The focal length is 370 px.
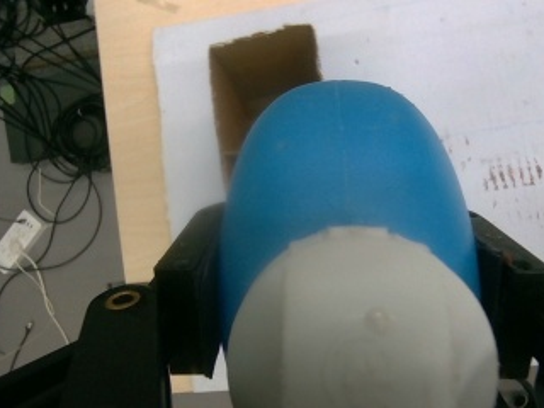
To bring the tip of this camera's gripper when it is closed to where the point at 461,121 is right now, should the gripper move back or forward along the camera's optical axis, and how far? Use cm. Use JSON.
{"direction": "forward", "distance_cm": 34.0}

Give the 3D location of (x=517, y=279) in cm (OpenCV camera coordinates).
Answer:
(4.7, 1.4, 6.7)

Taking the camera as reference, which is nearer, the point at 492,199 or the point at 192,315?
the point at 192,315

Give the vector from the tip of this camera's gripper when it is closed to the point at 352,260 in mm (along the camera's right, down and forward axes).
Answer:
(-5, 2, -54)

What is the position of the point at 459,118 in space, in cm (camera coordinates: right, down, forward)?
(24.0, -10.9, 45.3)

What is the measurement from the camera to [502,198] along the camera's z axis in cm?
44.2

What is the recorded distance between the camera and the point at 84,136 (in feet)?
4.158

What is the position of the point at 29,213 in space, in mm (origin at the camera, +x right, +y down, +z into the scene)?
(-829, 33, 1321)

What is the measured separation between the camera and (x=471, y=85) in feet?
1.480

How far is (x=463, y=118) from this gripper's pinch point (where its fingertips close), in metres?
0.424

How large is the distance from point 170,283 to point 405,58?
0.484 m

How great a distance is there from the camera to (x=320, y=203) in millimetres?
68

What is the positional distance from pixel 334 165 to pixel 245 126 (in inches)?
15.06

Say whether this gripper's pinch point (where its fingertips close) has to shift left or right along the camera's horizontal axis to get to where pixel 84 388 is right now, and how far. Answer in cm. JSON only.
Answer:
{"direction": "left", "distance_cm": 4.2}

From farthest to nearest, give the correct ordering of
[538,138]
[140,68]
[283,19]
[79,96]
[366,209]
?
[79,96] > [140,68] > [283,19] > [538,138] > [366,209]

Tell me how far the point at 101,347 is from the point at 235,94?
15.42 inches

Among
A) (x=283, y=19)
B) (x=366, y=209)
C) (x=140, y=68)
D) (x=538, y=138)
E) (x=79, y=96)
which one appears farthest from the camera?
(x=79, y=96)

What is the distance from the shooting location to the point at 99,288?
127.1 cm

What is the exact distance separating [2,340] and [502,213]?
1579 mm

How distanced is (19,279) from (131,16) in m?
1.155

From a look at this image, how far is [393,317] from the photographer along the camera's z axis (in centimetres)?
5.1

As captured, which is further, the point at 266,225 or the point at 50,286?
the point at 50,286

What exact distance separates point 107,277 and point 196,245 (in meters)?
1.320

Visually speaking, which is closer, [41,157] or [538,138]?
[538,138]

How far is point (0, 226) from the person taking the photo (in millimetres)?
1342

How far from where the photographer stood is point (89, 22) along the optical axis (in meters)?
1.273

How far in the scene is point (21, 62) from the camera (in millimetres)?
1321
